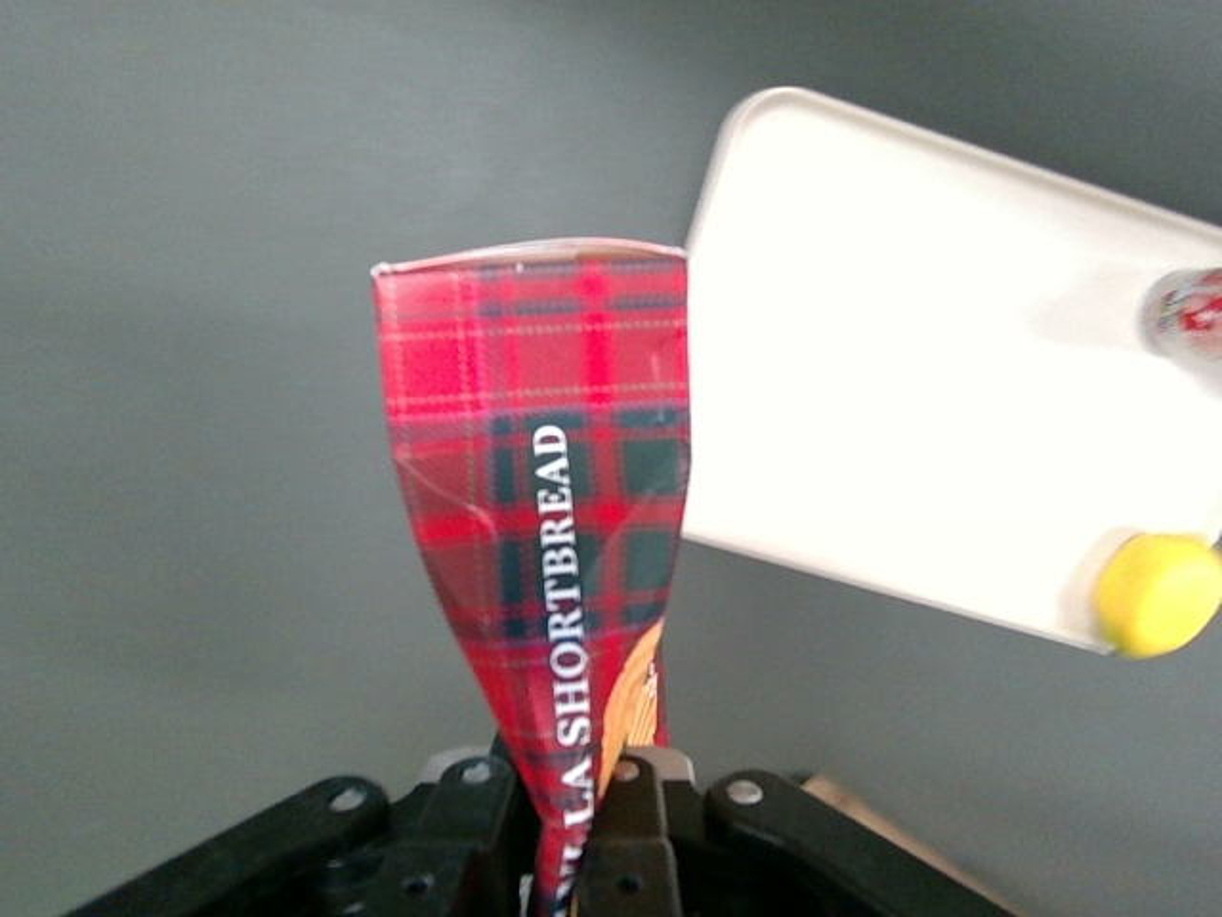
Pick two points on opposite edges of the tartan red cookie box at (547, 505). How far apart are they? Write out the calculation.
Actual size ≈ 8.3 cm
Endpoints: (527, 247), (577, 868)
Apparent size = √((577 − 527)² + (868 − 247)²) = 623 px
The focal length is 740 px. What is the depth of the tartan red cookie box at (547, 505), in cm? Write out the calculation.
Depth = focal length × actual size / apparent size = 740 × 8.3 / 623 = 9.9 cm
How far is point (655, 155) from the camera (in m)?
0.429
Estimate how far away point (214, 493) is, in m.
0.461
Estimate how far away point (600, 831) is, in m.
0.096
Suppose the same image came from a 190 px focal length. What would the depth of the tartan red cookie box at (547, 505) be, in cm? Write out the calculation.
Depth = focal length × actual size / apparent size = 190 × 8.3 / 623 = 2.5 cm
